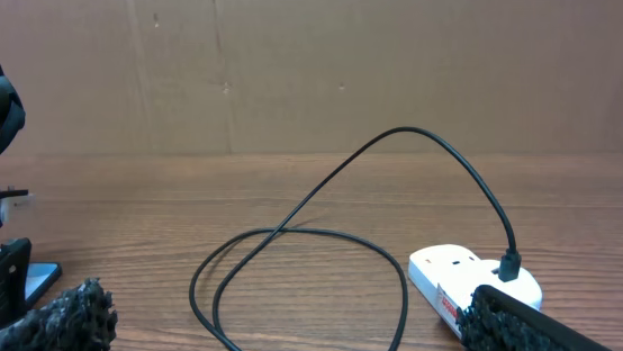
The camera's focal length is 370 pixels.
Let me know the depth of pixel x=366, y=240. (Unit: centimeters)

about 41.5 centimeters

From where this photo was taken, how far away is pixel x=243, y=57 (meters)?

about 0.576 meters

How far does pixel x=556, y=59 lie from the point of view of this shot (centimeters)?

about 55.4 centimeters

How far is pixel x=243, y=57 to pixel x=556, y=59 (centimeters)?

about 47.4 centimeters

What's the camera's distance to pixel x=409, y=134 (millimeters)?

about 621 millimeters

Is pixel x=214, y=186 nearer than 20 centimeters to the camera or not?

no

